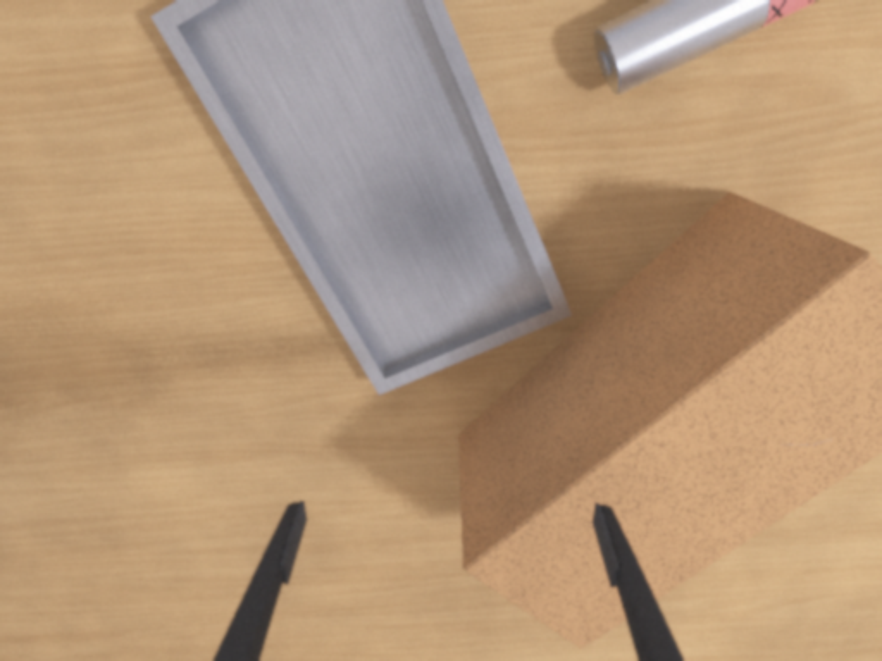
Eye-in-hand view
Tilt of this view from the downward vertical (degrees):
25°
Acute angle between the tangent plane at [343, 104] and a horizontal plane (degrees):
0°
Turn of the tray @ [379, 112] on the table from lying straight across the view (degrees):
65°
